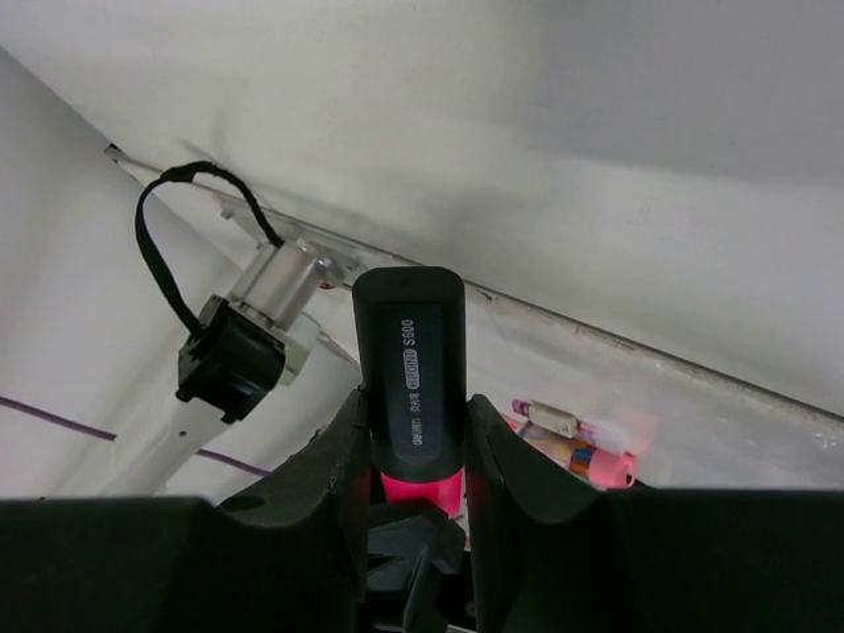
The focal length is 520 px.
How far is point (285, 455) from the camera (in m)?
1.197
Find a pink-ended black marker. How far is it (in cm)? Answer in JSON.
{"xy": [409, 309], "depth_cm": 11.3}
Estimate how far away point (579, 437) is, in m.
0.559
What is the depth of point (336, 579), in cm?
6.8
